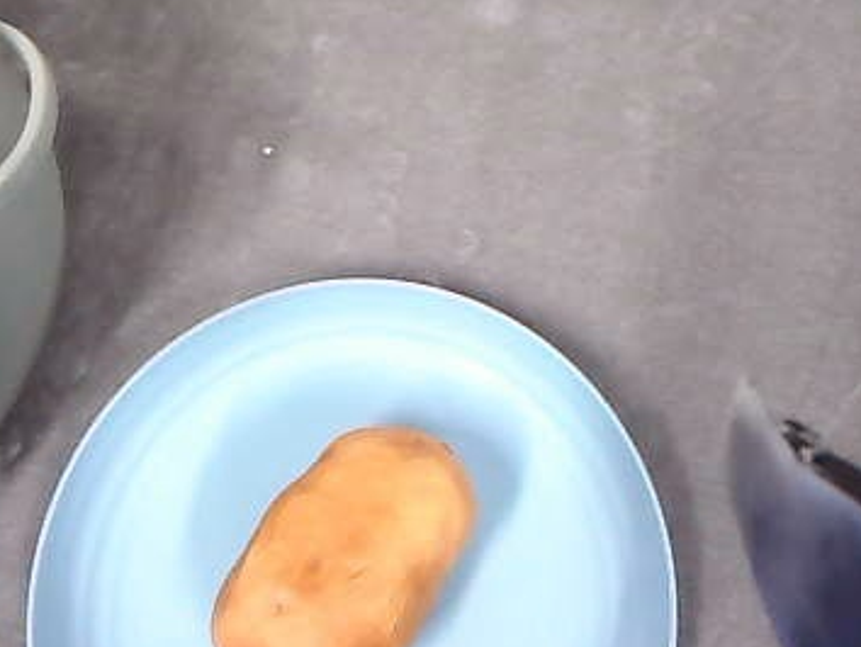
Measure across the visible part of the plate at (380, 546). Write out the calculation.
Physical size ≈ 19.7 cm
Opposite edges: (40, 546), (667, 546)
Size in the image = 667 - 40 = 627 px
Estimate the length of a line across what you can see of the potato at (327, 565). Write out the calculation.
Physical size ≈ 5.3 cm
Opposite edges: (260, 525), (421, 621)
Size in the image = sqrt((421 - 260)^2 + (621 - 525)^2) = 187 px
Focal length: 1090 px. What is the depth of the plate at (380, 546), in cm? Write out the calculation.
Depth = focal length * physical size / size in the image = 1090 * 19.7 / 627 = 34.2 cm
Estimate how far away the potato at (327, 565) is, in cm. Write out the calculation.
Depth = focal length * physical size / size in the image = 1090 * 5.3 / 187 = 30.9 cm
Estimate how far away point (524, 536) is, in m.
0.359
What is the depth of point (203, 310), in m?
0.411
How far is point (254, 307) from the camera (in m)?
0.383
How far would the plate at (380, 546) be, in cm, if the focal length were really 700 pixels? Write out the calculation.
Depth = focal length * physical size / size in the image = 700 * 19.7 / 627 = 22.0 cm
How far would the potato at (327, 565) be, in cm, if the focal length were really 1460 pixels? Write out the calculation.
Depth = focal length * physical size / size in the image = 1460 * 5.3 / 187 = 41.4 cm
